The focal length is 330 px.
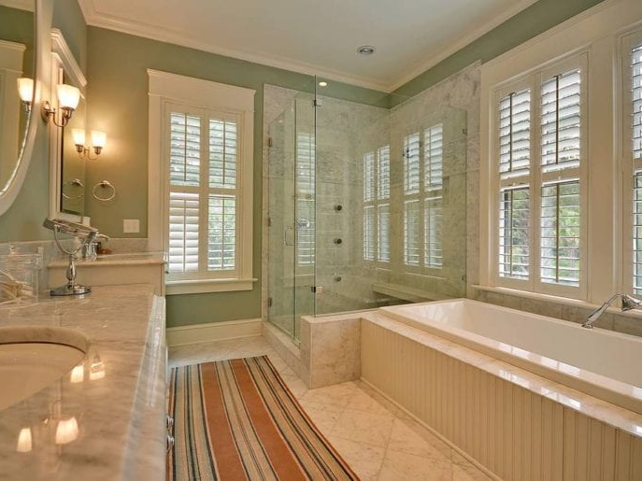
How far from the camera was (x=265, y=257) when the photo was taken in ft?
11.1

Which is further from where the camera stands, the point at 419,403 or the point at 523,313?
the point at 523,313

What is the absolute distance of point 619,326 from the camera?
1847mm

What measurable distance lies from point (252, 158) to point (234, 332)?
5.74ft

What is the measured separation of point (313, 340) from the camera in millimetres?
2200

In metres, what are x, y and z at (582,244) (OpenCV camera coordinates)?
(1.64, 0.02, 2.02)

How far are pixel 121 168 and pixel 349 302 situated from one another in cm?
230

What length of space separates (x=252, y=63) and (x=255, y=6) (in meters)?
0.78

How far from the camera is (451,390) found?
62.3 inches

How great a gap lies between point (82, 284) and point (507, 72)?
10.4 ft

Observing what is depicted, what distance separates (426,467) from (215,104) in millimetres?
3245

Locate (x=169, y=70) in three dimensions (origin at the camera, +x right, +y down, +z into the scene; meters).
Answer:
(-1.39, -1.56, 3.01)

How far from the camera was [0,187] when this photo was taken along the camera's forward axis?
131 cm

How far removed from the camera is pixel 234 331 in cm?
325

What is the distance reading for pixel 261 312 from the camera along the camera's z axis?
3364mm

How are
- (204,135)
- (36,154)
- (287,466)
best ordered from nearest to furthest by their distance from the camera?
(287,466) → (36,154) → (204,135)

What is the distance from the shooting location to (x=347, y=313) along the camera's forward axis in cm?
242

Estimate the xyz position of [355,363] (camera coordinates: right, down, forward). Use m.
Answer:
(0.24, 0.87, 2.29)

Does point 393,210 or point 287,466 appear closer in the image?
point 287,466

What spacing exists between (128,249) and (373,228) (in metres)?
2.26

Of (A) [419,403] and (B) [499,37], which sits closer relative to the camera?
(A) [419,403]

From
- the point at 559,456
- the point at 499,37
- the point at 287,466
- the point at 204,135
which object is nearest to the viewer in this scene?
the point at 559,456

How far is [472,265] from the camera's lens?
8.95ft
